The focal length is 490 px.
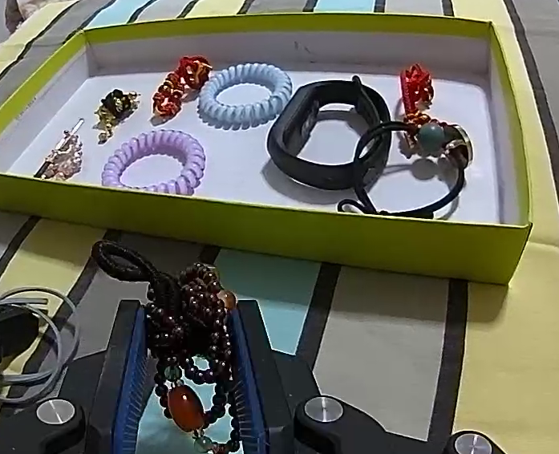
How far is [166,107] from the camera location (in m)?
0.270

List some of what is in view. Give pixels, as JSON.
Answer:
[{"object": "bead bracelet", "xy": [190, 346]}]

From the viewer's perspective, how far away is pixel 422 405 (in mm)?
153

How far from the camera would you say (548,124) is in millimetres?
233

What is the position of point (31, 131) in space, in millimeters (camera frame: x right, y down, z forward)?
(-157, -61, 283)

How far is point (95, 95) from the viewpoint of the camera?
0.308 meters

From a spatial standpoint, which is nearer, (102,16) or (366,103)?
(366,103)

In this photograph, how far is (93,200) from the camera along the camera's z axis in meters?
0.204

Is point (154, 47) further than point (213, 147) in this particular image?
Yes

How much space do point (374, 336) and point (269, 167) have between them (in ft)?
0.328

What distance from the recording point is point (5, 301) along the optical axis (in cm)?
19.9

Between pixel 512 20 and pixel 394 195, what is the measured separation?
0.665ft

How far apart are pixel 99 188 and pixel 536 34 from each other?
30.1 cm

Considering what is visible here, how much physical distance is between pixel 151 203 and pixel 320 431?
0.456 feet

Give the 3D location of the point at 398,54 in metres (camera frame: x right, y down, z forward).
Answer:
(0.073, -0.098, 0.273)

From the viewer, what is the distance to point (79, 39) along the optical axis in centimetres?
31.4

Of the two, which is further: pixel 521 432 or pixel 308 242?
pixel 308 242

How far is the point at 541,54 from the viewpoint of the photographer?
0.277 m
